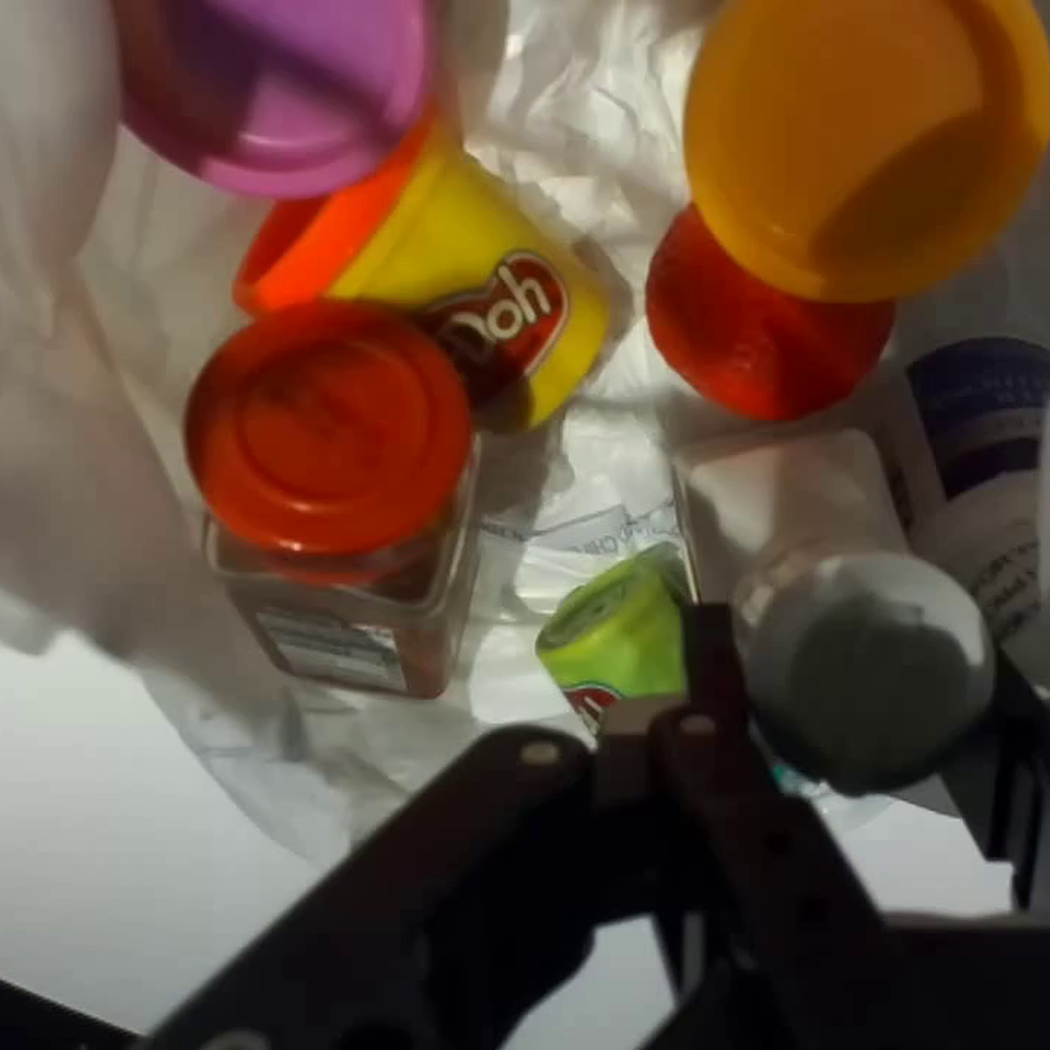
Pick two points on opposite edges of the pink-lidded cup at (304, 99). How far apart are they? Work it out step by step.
Real size ≈ 4.3 cm
Edges: (121, 99), (423, 99)
Size in pixels = 423 − 121 = 302 px
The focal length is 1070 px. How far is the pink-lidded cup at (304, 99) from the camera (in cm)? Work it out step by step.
Depth = focal length × real size / size in pixels = 1070 × 4.3 / 302 = 15.2 cm
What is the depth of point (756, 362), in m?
0.186
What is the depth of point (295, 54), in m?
0.146
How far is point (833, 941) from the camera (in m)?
0.084
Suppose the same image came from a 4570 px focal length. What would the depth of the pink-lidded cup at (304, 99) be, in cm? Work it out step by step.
Depth = focal length × real size / size in pixels = 4570 × 4.3 / 302 = 65.1 cm
